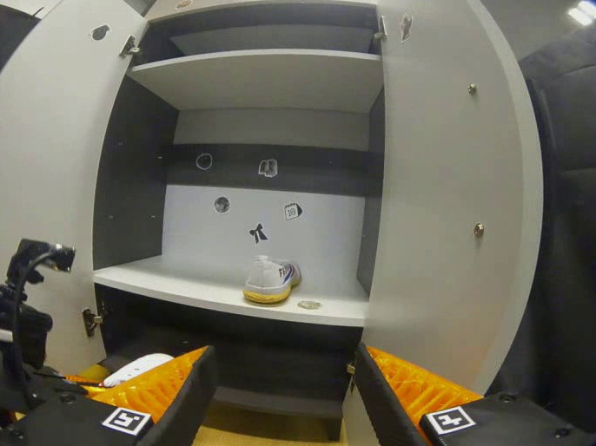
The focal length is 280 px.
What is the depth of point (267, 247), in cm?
65.7
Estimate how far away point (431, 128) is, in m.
0.192
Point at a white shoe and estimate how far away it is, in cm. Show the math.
Location: (272, 277)
Opposite edges: (247, 275), (291, 287)
Size in pixels = √((291 − 247)² + (287 − 275)²) = 46 px
Real size ≈ 7.0 cm
Depth = focal length × real size / size in pixels = 280 × 7.0 / 46 = 42.6 cm
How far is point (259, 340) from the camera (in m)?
0.587
